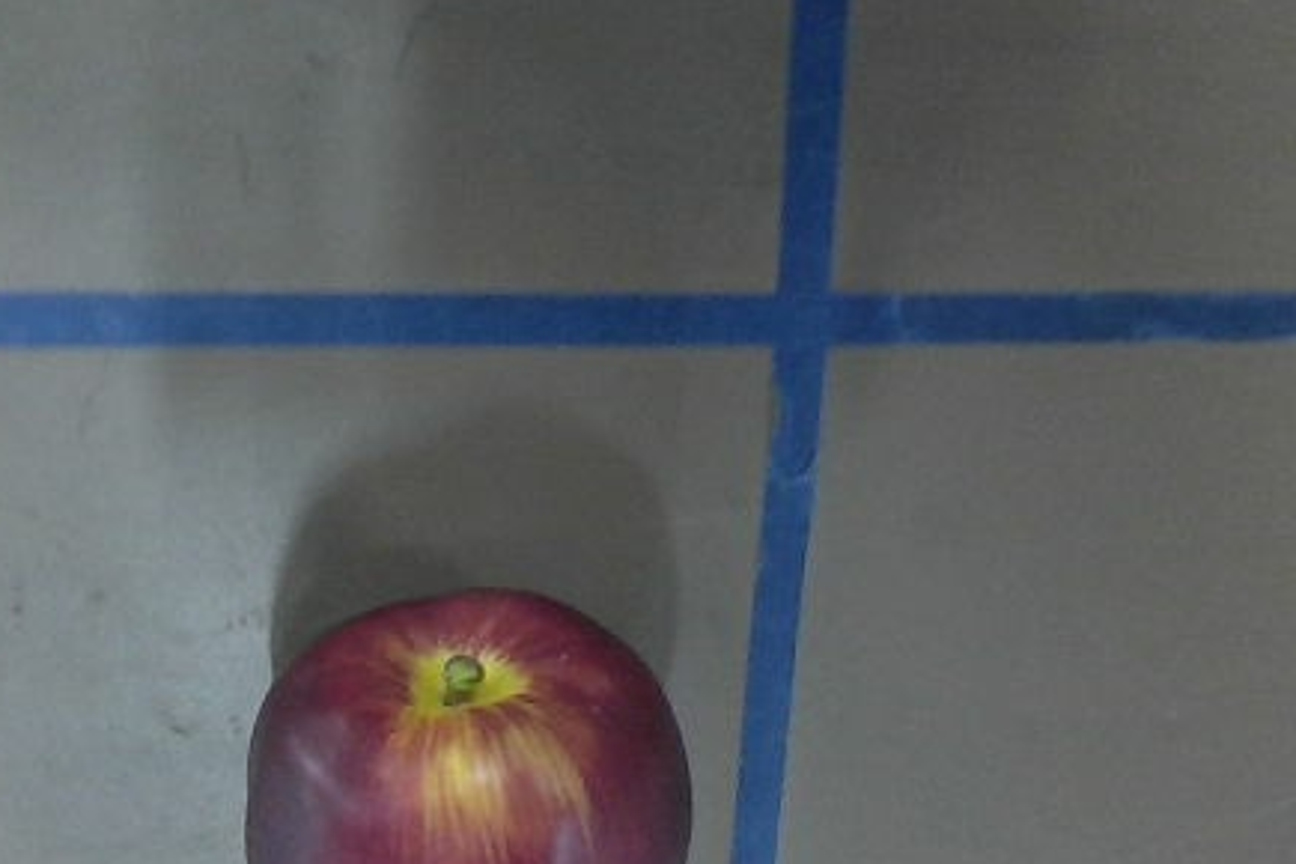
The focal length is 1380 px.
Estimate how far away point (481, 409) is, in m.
0.25
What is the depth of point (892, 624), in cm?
27.7
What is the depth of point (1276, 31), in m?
0.24
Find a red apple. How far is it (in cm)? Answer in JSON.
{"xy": [469, 779], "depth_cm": 22.0}
